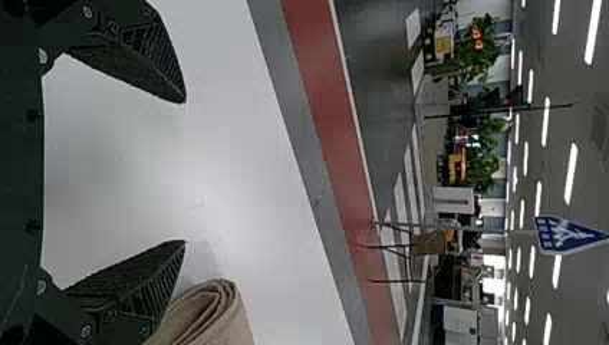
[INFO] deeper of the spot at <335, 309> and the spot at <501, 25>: spot at <501, 25>
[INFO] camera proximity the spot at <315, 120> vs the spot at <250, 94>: spot at <250, 94>
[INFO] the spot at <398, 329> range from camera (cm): 467
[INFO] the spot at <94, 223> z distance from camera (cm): 21
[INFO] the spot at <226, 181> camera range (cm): 32
